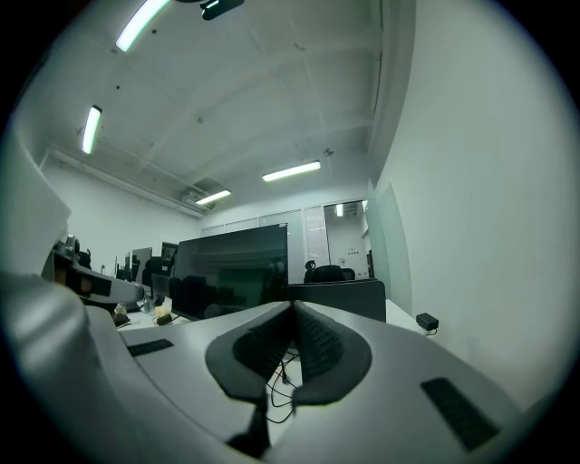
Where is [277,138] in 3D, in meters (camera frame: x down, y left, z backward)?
(-2.292, 0.342, -2.895)

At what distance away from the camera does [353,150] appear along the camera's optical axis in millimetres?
3536

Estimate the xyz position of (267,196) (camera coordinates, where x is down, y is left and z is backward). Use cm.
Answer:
(-118.8, 76.9, -423.1)

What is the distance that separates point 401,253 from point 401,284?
0.579m

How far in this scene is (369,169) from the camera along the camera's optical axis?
3.433 meters

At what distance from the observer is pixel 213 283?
0.510m

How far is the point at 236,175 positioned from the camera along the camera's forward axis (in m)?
4.024

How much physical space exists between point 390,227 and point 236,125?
3.871 meters

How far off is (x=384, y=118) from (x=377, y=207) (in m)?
2.010

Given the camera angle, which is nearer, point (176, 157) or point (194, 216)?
point (176, 157)

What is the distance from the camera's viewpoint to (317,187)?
12.506ft

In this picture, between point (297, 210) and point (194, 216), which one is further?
point (194, 216)

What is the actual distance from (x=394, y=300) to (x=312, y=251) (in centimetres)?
219.9

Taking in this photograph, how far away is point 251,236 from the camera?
1.740 feet

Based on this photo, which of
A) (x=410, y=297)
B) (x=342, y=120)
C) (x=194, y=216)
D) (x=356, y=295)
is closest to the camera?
(x=356, y=295)

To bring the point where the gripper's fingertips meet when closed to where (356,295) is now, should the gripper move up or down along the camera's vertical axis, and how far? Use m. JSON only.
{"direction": "down", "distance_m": 0.161}

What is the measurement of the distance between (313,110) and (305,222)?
8.832ft

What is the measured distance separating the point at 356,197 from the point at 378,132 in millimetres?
1757

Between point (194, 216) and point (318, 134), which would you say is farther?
point (194, 216)

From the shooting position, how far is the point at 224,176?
3.977 m

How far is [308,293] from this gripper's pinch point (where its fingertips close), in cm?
39.6

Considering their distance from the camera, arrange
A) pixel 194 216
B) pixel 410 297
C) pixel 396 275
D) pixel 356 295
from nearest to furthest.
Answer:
pixel 356 295, pixel 410 297, pixel 396 275, pixel 194 216

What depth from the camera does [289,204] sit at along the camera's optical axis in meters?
3.966

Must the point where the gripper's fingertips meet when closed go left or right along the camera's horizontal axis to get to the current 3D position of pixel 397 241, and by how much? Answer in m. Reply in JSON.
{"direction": "right", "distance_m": 1.934}

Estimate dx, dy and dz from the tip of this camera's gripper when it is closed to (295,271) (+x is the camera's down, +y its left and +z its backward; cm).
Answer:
(94.6, -10.9, -342.8)

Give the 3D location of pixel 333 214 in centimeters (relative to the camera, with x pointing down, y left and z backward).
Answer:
(-55.1, -117.6, -381.5)

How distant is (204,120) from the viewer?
207.5 cm
